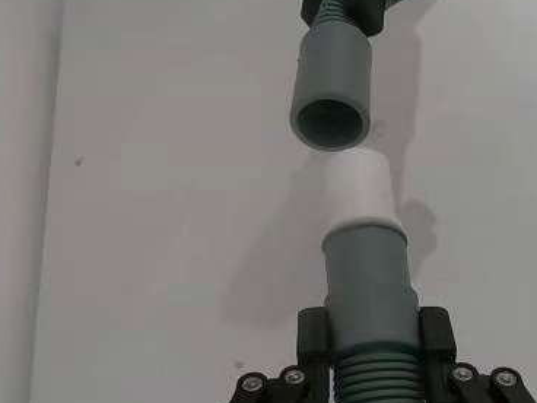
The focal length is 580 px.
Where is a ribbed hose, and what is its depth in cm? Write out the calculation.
Pixel: (378, 384)
Edges: (336, 402), (424, 397)
Apparent size = √((424 − 336)² + (402 − 397)²) = 88 px
True size ≈ 2.2 cm
Distance from the camera = focal length × true size ÷ apparent size = 580 × 2.2 ÷ 88 = 14.5 cm
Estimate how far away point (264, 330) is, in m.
0.364
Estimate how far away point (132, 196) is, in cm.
47.3
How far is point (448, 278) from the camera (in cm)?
34.8
